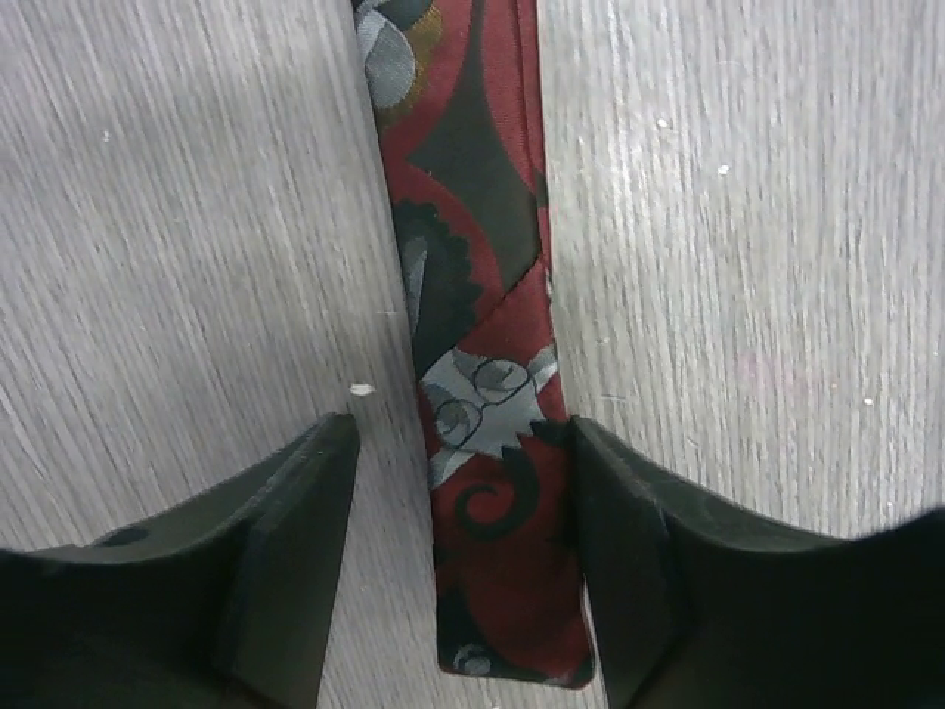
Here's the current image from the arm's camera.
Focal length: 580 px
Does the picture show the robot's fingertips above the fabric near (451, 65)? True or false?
false
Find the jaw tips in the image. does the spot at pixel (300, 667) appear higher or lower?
lower
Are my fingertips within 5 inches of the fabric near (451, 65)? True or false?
true
